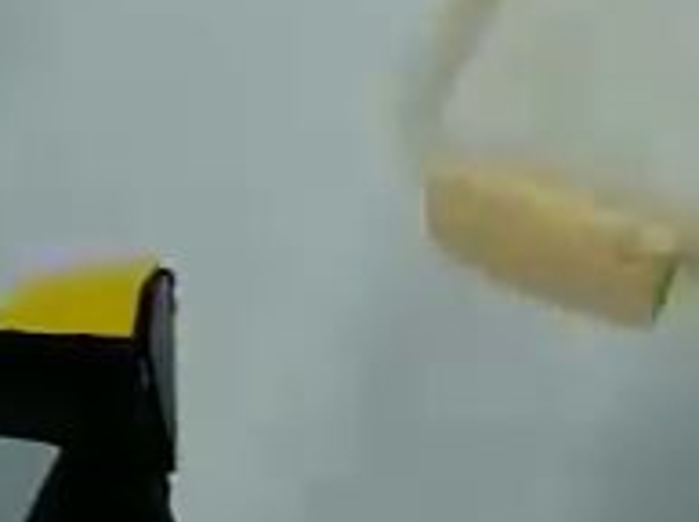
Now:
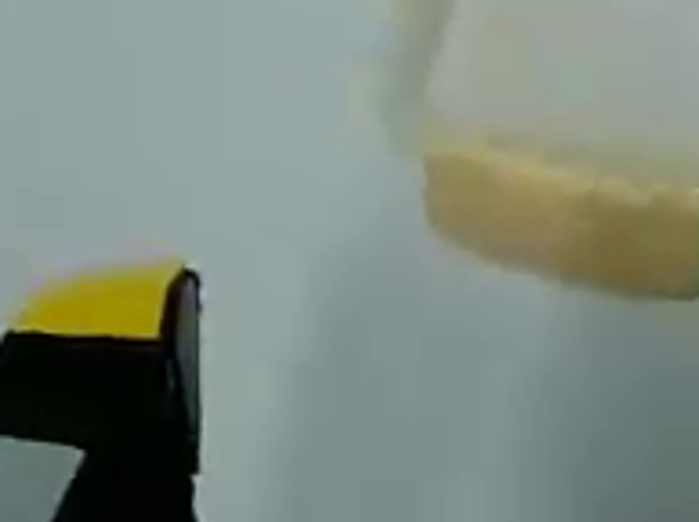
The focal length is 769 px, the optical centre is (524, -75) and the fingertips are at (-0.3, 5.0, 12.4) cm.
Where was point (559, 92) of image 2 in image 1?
[560, 135]
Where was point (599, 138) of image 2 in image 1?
[590, 175]
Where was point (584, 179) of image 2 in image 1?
[571, 211]
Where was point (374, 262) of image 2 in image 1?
[386, 272]
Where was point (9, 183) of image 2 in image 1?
[51, 167]
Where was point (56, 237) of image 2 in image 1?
[75, 230]
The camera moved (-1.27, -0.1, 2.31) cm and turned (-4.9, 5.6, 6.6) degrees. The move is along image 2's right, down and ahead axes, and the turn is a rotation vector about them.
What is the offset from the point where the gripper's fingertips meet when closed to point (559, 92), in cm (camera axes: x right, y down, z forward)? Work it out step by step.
Match in image 1: (560, 135)
Lens distortion: small
Without the rotation = (560, 135) rotated by (4.9, -5.6, -6.6) degrees = (505, 65)
Shift in x = 505 - 559 = -54 px
Pixels from centre = 505 - 524 = -19 px
Depth = (focal length × move right - pixels from centre × move ahead) / shift = (769 × (-1.27) - (-19) × 2.31) / (-54) = (-976.63 - (-43.89)) / (-54) = -932.74 / (-54) = 17.3 cm
Right of the camera = (x - centre x) × depth / focal length = (559 - 524) × 17.3 / 769 = 0.8 cm
Down from the camera = (y - centre y) × depth / focal length = (92 - (-75)) × 17.3 / 769 = 3.8 cm
From the fingertips = (right, down, depth) - fingertips = (0.8, 3.8, 17.3) - (-0.3, 5.0, 12.4) = (1.1, -1.2, 4.9) cm
Would the fingertips close on that exact spot? no
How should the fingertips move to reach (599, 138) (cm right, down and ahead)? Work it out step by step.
Match in image 1: (590, 175)
Lens distortion: small
Without the rotation = (590, 175) rotated by (4.9, -5.6, -6.6) degrees = (538, 98)
Shift in x = 538 - 599 = -61 px
Pixels from centre = 538 - 524 = 14 px
Depth = (focal length × move right - pixels from centre × move ahead) / shift = (769 × (-1.27) - 14 × 2.31) / (-61) = (-976.63 - 32.34) / (-61) = -1008.97 / (-61) = 16.5 cm
Right of the camera = (x - centre x) × depth / focal length = (599 - 524) × 16.5 / 769 = 1.6 cm
Down from the camera = (y - centre y) × depth / focal length = (138 - (-75)) × 16.5 / 769 = 4.6 cm
From the fingertips = (right, down, depth) - fingertips = (1.6, 4.6, 16.5) - (-0.3, 5.0, 12.4) = (1.9, -0.4, 4.1) cm
Would the fingertips close on that exact spot? no
